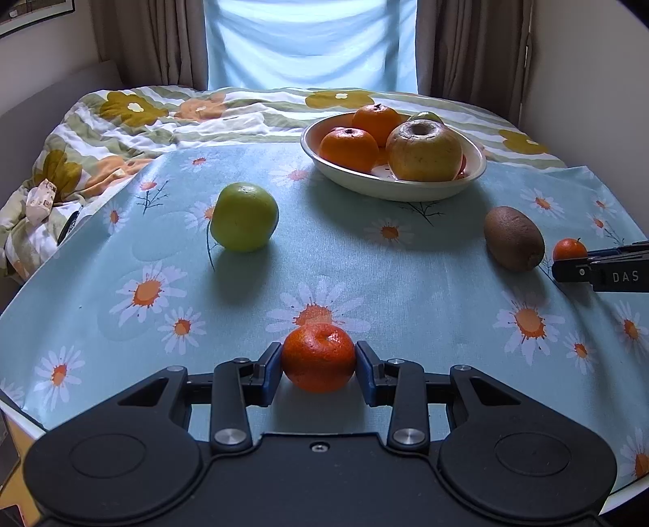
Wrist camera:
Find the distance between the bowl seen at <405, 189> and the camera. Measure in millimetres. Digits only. 234
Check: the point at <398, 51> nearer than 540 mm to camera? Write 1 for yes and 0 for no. 0
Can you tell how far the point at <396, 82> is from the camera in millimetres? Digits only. 1322
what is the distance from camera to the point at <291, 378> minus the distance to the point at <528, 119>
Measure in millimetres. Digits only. -894
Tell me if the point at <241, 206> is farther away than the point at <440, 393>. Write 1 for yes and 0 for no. 1
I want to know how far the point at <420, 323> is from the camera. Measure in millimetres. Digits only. 184
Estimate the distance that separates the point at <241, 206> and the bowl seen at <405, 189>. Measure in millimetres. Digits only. 131
